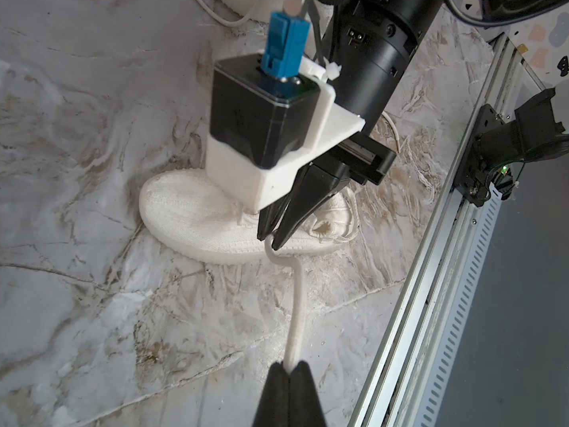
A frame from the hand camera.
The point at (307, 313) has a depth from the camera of 32.8 cm.
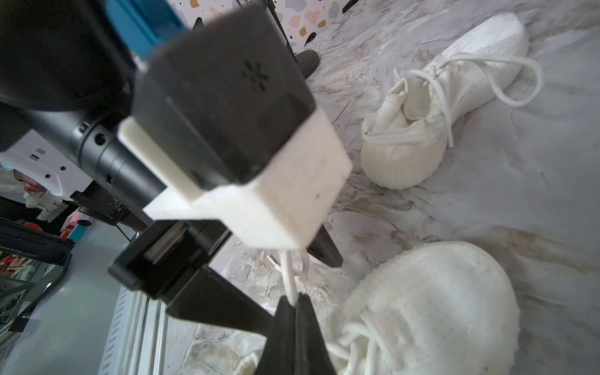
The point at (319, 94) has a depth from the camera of 41.5 cm.
